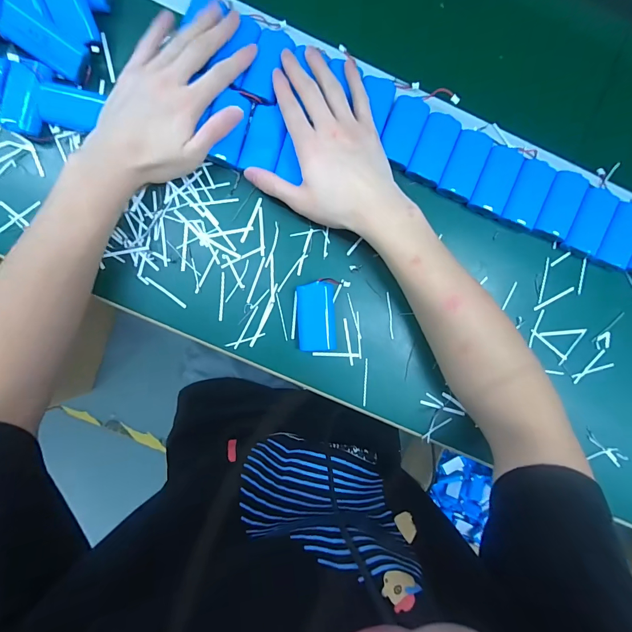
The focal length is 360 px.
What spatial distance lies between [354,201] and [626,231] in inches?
11.86

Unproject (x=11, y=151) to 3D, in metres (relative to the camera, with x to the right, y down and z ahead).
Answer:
(-0.306, -0.165, 0.357)

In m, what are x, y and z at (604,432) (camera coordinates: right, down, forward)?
(0.382, 0.155, 0.472)

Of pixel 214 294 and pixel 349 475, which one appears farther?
pixel 349 475

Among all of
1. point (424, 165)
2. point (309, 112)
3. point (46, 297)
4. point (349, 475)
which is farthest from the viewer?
point (349, 475)

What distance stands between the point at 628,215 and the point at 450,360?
0.824 feet

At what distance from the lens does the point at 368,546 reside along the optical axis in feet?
0.934

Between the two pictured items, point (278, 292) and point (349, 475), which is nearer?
point (278, 292)

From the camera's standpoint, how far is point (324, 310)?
0.363 m

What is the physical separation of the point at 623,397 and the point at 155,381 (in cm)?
105.9

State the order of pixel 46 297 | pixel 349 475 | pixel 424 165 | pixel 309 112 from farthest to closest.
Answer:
1. pixel 349 475
2. pixel 424 165
3. pixel 309 112
4. pixel 46 297

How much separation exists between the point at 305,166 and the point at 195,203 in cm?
12.4

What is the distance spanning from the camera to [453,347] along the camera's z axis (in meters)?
0.332

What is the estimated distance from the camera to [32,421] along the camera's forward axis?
0.302m

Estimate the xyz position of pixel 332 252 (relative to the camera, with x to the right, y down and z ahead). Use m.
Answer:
(0.018, -0.067, 0.376)

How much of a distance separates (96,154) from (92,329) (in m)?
0.874

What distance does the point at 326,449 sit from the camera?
43.9cm

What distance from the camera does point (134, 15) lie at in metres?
0.371

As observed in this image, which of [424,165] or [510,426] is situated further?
[424,165]

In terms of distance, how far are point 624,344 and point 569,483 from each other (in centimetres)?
25.3

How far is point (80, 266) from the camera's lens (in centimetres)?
31.8

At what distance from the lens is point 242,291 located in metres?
0.372

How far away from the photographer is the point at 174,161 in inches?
13.19
